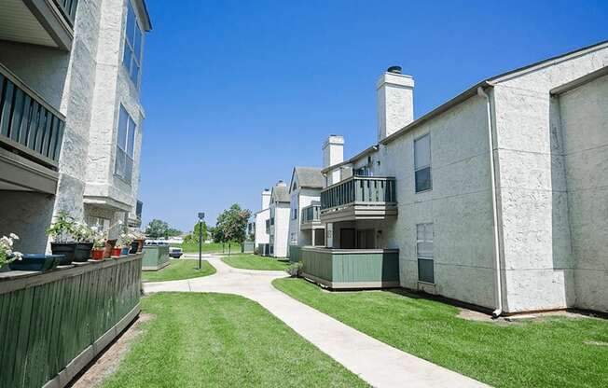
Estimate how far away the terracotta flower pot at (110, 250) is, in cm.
685.2
